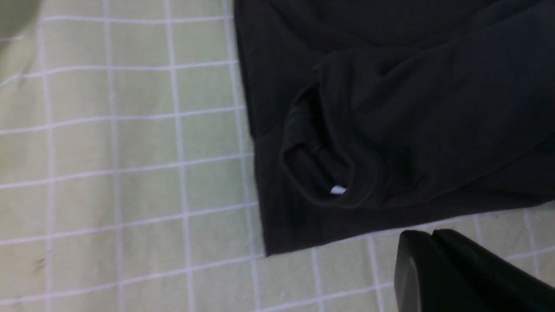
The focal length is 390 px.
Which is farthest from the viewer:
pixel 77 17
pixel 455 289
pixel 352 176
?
pixel 77 17

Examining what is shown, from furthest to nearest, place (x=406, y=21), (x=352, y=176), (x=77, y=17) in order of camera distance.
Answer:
(x=406, y=21)
(x=77, y=17)
(x=352, y=176)

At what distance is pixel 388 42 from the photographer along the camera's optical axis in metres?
0.34

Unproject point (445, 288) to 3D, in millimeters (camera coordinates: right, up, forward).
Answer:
(37, -28, 87)

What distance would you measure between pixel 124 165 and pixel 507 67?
0.29 m

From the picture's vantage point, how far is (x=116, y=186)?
0.29m

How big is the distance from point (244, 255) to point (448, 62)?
211 mm

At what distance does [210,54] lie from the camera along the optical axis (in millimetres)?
323

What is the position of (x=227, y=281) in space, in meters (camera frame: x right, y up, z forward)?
(-0.039, -0.091, 0.295)

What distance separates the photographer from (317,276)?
1.007 feet

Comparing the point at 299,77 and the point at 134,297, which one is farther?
the point at 299,77

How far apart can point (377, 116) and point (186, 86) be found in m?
0.15

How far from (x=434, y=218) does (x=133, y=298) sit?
0.24 meters

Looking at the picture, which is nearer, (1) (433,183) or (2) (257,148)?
(1) (433,183)

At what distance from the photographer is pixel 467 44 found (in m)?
0.30

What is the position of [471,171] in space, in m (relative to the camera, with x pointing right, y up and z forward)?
(0.137, -0.008, 0.281)

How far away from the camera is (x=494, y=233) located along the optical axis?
1.108ft

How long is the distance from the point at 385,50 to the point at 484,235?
179mm

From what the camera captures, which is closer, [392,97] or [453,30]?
[392,97]

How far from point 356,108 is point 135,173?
0.556 ft

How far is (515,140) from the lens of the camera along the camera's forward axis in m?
0.29

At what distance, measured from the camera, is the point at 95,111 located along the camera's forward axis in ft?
0.94

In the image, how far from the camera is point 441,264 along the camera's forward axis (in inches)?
3.77
